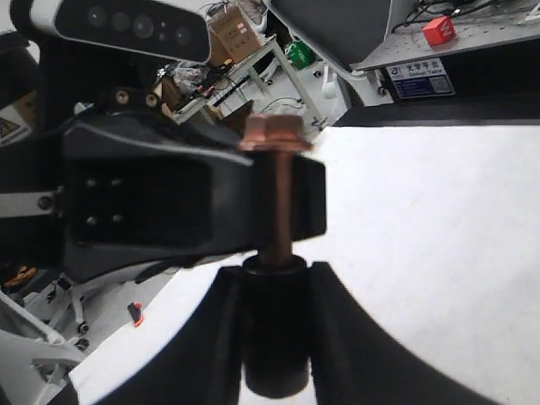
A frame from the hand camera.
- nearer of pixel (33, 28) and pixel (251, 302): pixel (251, 302)
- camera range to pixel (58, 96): 18.6cm
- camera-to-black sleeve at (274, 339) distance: 10.8cm
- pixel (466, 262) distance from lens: 39.5cm
